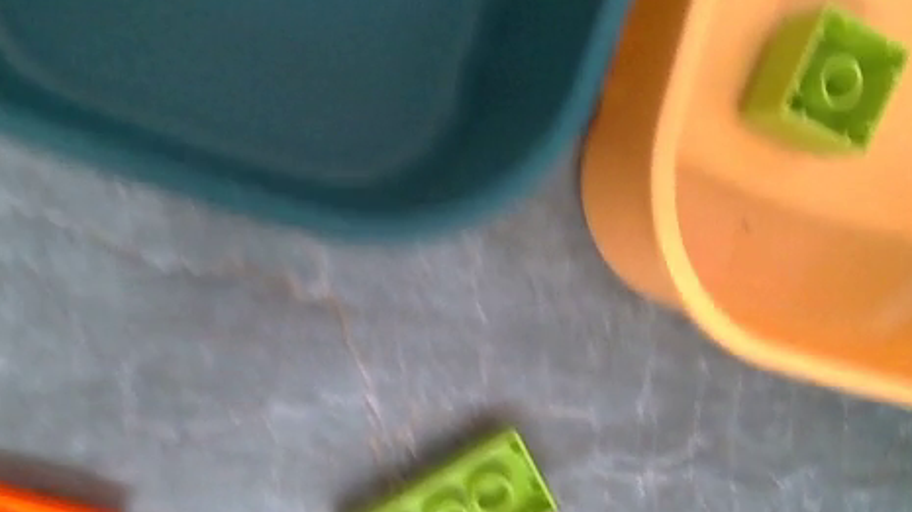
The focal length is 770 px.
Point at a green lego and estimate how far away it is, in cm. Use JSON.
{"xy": [828, 71], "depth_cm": 22.1}
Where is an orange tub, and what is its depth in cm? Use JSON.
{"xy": [842, 271], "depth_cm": 25.8}
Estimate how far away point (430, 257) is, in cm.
23.6
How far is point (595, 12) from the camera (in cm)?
16.8
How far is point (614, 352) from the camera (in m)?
0.253
